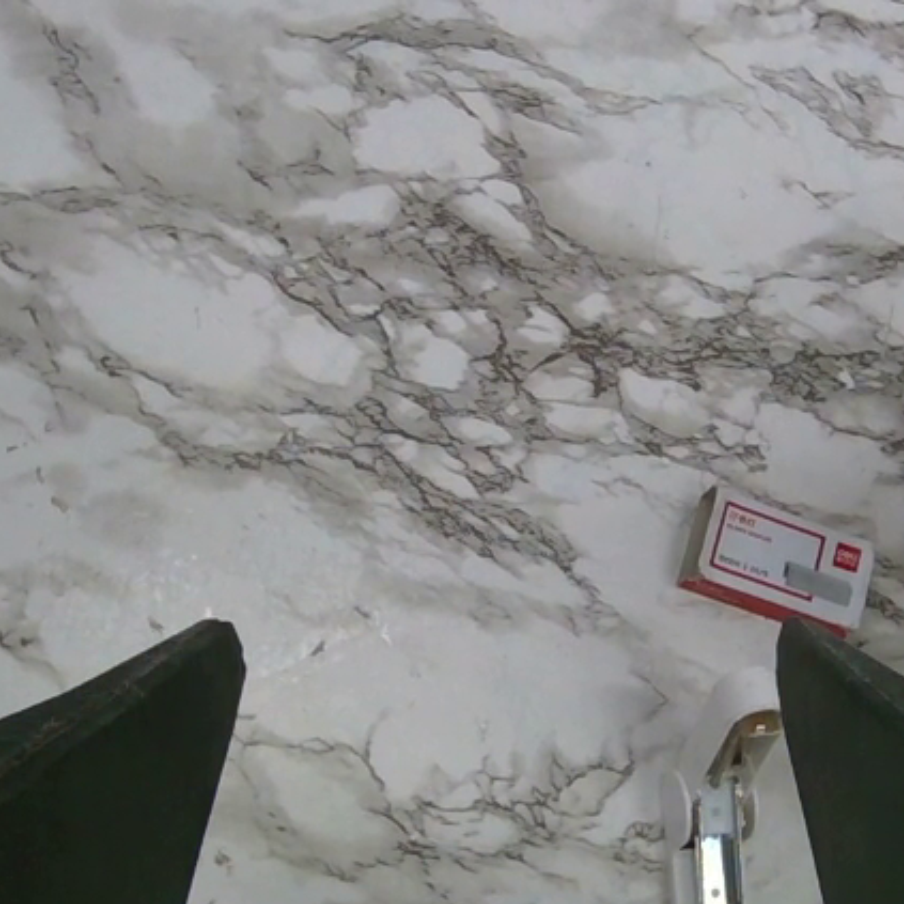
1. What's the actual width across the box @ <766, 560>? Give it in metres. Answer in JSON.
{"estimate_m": 0.040}
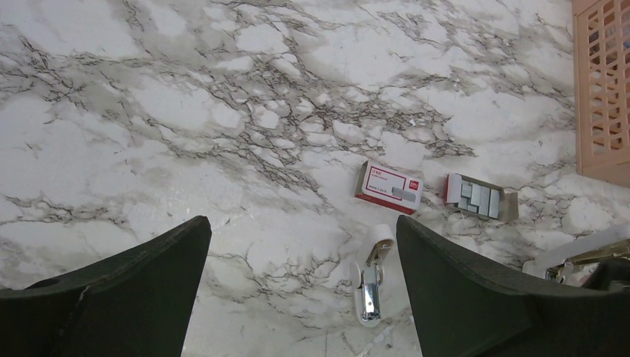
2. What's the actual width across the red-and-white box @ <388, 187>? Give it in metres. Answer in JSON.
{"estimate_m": 0.039}
